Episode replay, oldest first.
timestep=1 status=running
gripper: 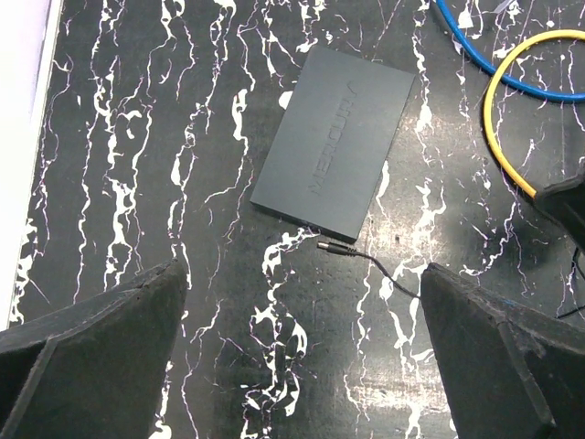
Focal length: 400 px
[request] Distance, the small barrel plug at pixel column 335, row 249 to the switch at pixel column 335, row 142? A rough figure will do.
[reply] 95mm
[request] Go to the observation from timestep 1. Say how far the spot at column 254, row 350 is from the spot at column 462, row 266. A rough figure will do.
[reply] 198mm
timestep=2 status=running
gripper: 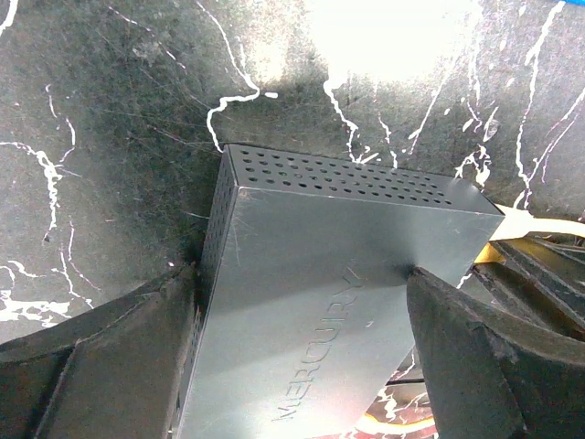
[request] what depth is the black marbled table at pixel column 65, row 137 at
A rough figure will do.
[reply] 111mm
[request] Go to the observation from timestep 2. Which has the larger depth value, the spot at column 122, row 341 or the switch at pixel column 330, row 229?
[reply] the switch at pixel column 330, row 229
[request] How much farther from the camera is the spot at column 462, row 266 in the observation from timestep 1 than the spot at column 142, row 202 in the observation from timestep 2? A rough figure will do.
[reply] 212mm
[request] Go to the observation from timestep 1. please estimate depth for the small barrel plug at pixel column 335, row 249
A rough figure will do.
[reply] 355mm
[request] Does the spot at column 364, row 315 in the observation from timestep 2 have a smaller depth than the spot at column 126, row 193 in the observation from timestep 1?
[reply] yes
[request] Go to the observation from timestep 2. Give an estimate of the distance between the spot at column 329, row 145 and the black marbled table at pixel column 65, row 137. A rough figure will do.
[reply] 78mm
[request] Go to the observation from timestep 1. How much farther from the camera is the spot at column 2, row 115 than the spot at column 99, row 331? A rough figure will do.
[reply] 323mm
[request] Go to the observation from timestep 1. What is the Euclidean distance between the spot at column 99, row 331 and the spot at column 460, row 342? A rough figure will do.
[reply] 93mm
